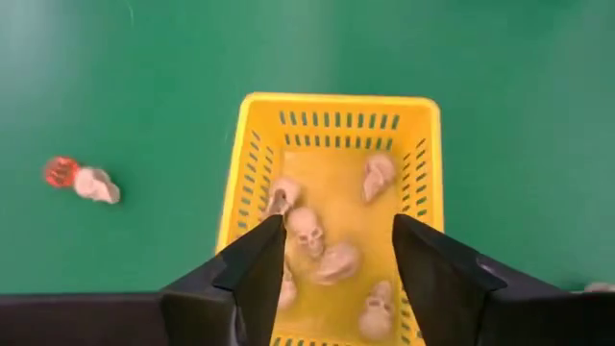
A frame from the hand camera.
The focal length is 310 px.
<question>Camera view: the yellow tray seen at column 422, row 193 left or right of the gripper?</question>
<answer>Easy: right.</answer>
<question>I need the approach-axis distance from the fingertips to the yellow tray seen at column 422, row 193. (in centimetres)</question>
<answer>6cm.</answer>
